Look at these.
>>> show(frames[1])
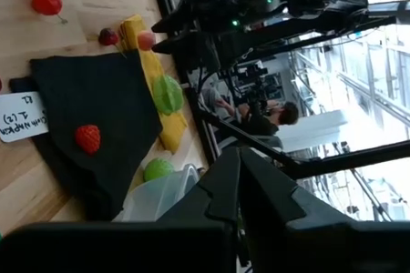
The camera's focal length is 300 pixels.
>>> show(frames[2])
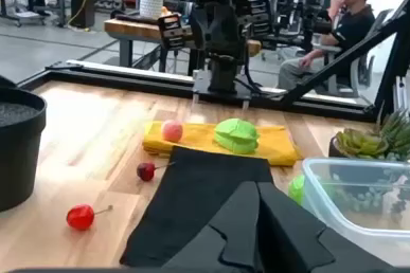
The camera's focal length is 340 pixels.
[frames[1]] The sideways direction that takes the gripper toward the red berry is left.
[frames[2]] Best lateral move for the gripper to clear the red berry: right.
